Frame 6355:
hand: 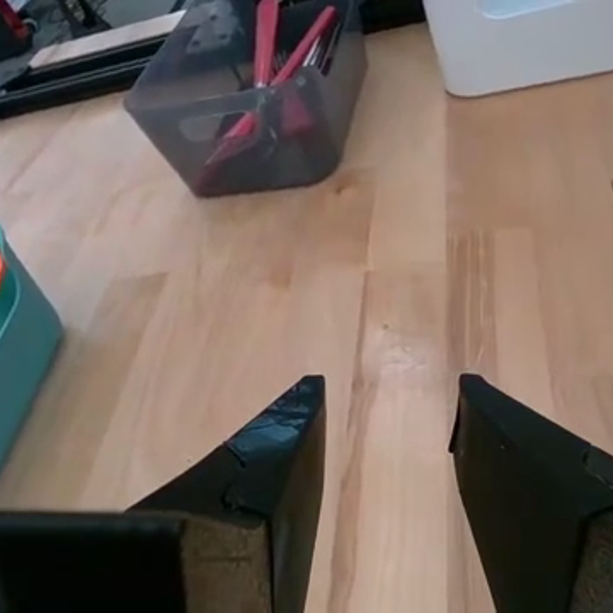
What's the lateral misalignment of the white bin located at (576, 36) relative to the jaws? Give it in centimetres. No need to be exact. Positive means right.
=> 15
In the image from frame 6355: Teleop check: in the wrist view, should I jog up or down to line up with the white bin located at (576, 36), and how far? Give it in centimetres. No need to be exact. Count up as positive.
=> 10
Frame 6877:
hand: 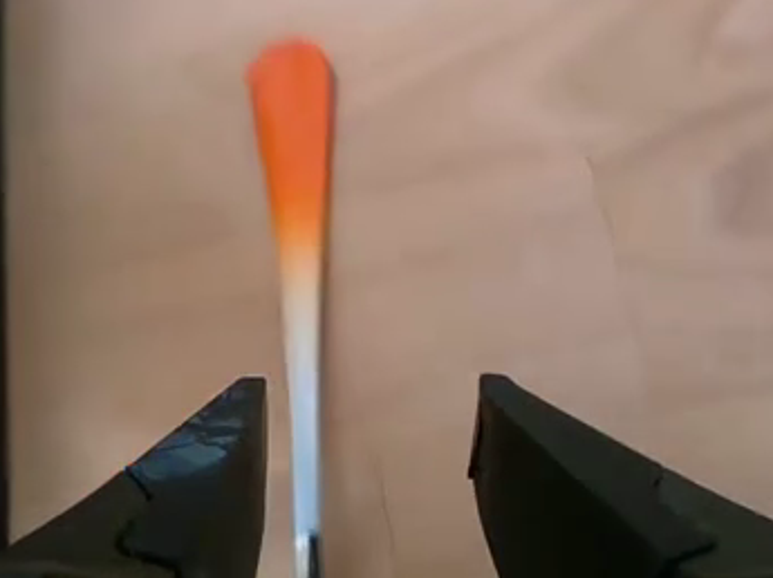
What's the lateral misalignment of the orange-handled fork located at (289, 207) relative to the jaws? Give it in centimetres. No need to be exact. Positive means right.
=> -1
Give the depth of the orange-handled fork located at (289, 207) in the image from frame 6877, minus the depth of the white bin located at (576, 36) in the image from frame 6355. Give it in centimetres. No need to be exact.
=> -21
